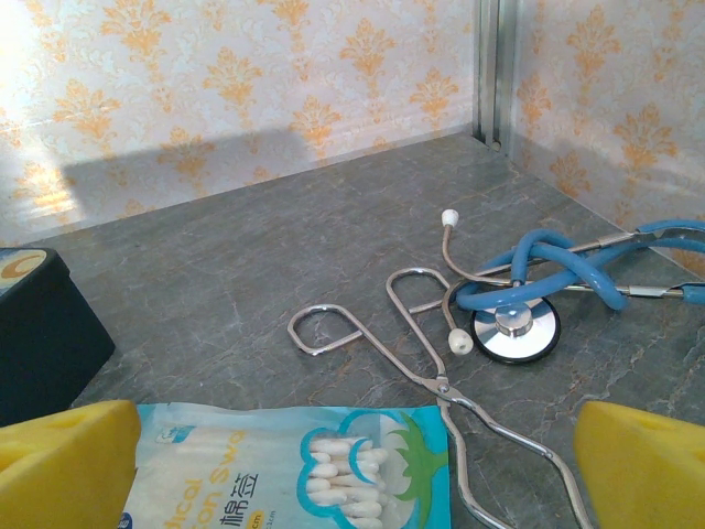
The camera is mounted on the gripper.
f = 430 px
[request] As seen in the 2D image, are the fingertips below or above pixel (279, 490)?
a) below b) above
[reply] b
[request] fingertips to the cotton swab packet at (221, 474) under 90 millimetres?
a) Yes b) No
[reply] b
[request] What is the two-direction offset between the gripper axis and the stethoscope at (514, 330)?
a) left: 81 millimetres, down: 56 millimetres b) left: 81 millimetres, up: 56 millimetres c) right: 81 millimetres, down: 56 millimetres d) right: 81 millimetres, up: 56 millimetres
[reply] c
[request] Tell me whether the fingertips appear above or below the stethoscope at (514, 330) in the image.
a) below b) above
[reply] a
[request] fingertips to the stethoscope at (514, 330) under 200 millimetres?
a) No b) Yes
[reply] b
